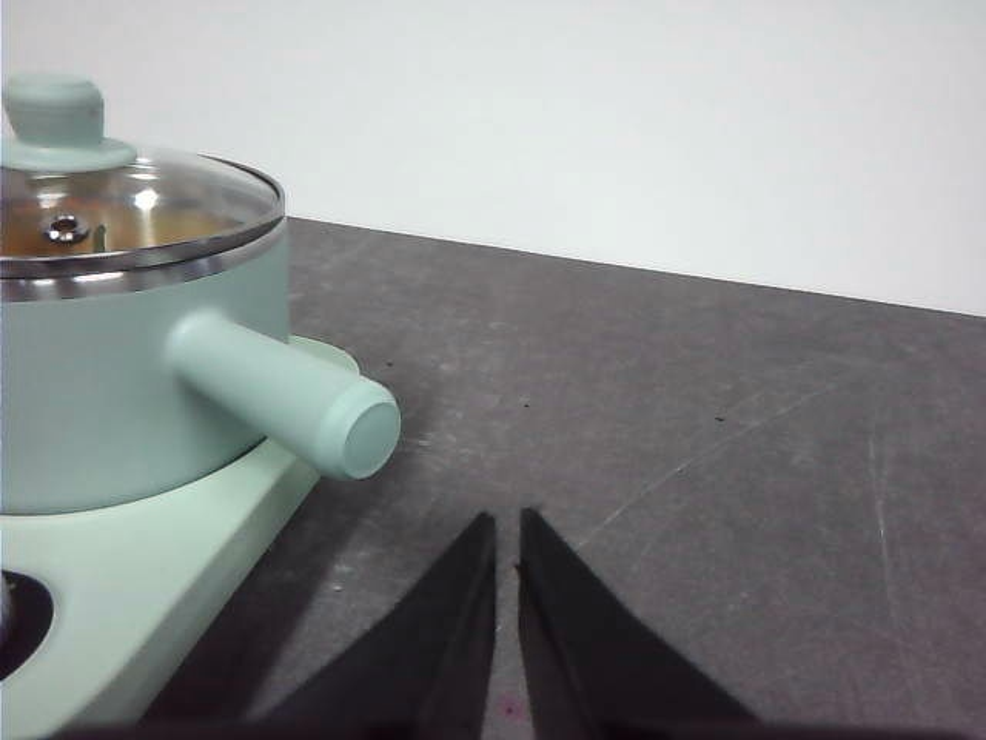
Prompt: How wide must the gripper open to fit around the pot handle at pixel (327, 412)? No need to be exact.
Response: 0.03 m

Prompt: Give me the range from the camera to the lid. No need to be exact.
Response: 0.26 m

